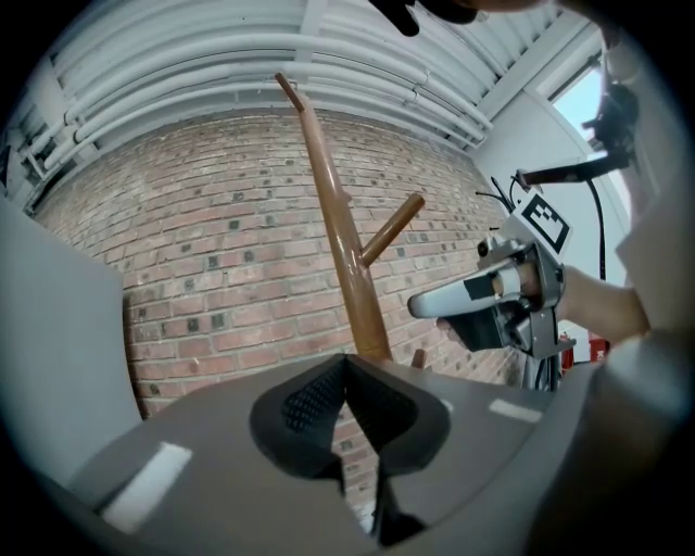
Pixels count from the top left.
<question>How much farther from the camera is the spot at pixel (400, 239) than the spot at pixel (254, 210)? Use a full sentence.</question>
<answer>With the spot at pixel (254, 210) set to zero depth, the spot at pixel (400, 239) sits at 14.7 cm.</answer>
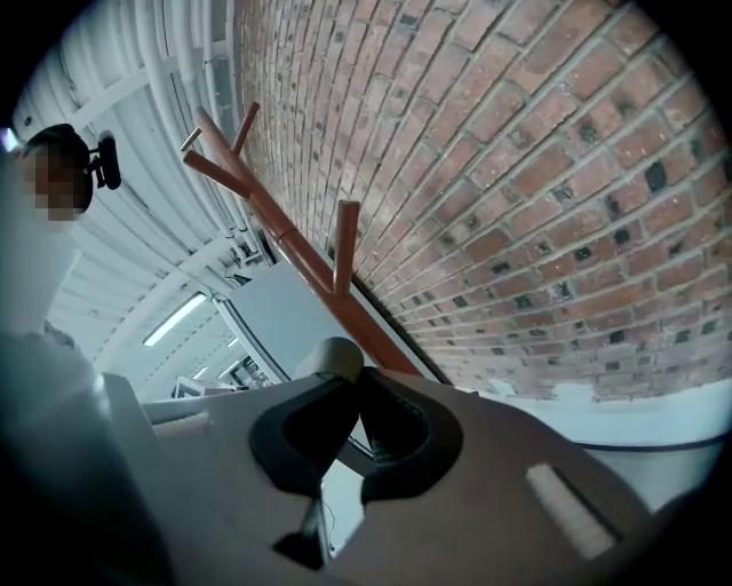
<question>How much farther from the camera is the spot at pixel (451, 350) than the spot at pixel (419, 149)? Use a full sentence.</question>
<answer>With the spot at pixel (419, 149) set to zero depth, the spot at pixel (451, 350) sits at 40.0 cm.</answer>
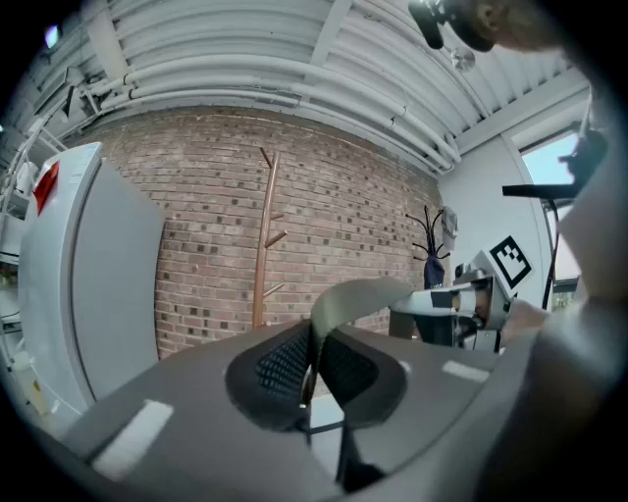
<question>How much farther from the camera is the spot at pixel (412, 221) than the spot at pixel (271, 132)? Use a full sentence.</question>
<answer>With the spot at pixel (271, 132) set to zero depth, the spot at pixel (412, 221) sits at 32.0 cm.</answer>
